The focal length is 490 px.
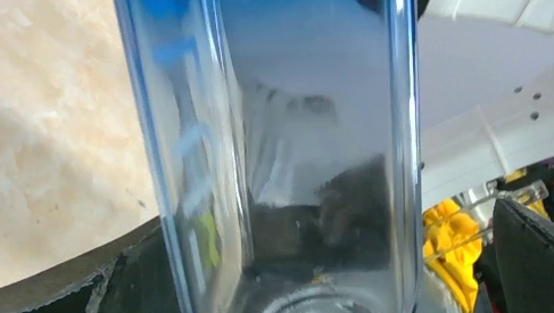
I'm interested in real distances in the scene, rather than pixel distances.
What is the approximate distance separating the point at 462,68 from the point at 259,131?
68.2cm

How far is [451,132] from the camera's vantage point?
40.5 centimetres

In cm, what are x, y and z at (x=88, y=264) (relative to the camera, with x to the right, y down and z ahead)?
(-3.6, 2.1, 10.1)

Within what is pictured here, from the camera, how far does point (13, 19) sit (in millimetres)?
411

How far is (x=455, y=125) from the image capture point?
40.6 centimetres

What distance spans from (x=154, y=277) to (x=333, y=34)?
0.219 feet

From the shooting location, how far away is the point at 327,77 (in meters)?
0.089

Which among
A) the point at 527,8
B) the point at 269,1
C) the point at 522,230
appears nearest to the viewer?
the point at 269,1

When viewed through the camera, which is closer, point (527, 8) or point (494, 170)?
point (527, 8)

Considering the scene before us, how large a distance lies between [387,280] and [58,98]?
370mm

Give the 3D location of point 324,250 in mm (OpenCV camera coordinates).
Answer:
(10, 19, 101)

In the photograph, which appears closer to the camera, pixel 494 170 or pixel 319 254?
pixel 319 254

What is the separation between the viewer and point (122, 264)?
101 millimetres

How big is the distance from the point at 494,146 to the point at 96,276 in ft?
1.165

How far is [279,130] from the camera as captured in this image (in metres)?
0.093

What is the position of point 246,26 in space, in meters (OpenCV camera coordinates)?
(-0.005, -0.023, 0.087)

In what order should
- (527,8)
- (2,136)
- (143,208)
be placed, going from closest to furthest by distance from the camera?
(527,8)
(2,136)
(143,208)

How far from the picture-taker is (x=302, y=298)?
0.339 ft

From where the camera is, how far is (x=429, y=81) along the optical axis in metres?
0.725

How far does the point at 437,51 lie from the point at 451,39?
0.088 feet

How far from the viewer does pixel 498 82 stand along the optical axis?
2.320 ft

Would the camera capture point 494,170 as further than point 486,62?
No
